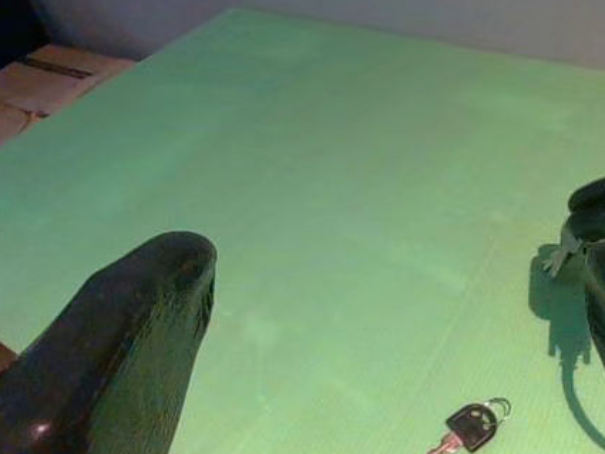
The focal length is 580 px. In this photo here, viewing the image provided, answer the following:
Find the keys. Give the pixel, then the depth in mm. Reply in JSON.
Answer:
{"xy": [467, 429], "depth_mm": 278}

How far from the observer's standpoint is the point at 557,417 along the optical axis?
276 mm

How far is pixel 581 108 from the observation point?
0.457 meters

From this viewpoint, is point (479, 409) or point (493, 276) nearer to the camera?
point (479, 409)

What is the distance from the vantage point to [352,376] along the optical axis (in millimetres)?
311

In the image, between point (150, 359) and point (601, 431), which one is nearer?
point (150, 359)

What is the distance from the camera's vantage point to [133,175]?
47.1 cm

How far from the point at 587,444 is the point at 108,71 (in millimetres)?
771

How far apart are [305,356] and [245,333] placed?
40 millimetres

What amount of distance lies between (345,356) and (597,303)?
0.775 ft

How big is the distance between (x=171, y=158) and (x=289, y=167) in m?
0.101

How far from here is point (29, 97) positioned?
820 millimetres

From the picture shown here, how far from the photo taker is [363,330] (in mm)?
330

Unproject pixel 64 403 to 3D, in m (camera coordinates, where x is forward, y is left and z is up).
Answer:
(0.060, 0.024, -0.018)

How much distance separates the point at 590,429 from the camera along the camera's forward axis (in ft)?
0.884

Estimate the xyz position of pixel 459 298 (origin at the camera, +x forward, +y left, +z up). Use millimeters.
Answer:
(338, -94, -43)

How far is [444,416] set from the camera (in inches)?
11.27

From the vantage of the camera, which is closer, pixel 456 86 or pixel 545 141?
pixel 545 141
